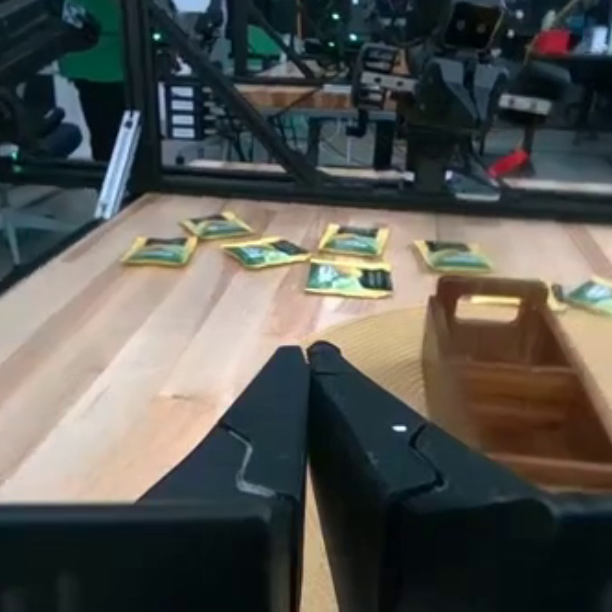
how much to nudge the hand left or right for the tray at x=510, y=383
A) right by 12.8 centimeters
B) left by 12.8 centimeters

A)

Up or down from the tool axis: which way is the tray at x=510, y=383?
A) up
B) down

B)

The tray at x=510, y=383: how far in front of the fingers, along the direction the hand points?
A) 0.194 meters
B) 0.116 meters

A)

